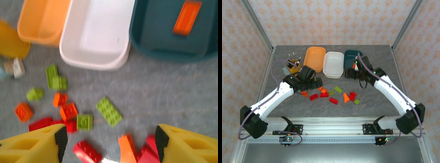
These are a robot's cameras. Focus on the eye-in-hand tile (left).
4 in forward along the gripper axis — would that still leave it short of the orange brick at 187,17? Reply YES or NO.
YES
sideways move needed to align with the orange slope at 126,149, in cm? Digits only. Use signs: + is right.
3.1
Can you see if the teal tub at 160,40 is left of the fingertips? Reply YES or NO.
NO
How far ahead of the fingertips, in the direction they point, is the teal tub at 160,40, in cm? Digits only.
23.5
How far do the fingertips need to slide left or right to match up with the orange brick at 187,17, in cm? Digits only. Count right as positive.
15.6
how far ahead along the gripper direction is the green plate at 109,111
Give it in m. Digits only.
0.172
